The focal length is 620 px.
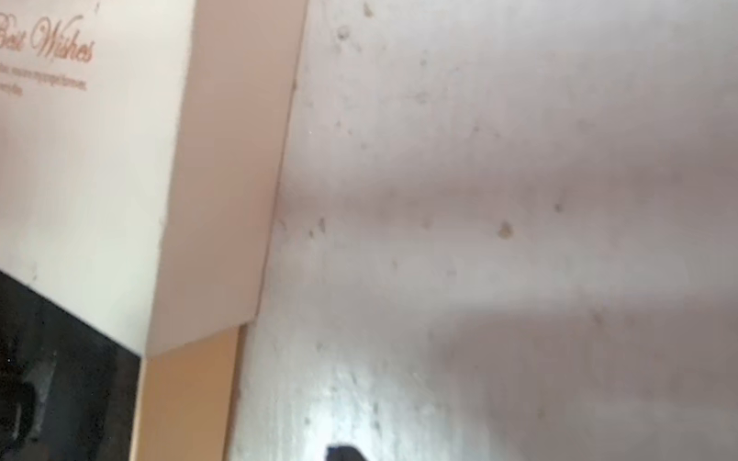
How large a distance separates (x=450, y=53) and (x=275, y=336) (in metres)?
0.067

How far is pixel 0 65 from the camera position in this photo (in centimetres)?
12.7

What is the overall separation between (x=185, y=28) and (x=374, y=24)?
0.127 feet

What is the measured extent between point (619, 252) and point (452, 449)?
0.143ft

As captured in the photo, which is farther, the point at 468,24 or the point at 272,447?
the point at 272,447

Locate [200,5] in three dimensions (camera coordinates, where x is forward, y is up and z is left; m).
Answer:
(0.104, 0.038, 0.030)

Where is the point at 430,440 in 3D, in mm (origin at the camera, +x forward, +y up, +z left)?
(128, -35, -9)

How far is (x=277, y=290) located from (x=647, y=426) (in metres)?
0.066

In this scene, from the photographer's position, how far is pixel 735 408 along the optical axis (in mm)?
109

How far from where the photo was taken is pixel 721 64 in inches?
4.09

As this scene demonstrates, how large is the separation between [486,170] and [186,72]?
0.182 ft

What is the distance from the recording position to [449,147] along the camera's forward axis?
0.396ft

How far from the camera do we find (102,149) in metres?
0.115

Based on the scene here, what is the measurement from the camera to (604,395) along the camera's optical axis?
11.6 centimetres

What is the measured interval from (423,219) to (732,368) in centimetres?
4.6

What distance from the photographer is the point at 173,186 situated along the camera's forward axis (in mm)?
110

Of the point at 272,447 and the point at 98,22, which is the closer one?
the point at 98,22

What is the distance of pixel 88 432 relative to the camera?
133mm

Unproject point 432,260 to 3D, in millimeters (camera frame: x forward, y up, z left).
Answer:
(124, -4, -10)

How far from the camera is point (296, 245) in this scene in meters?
0.136
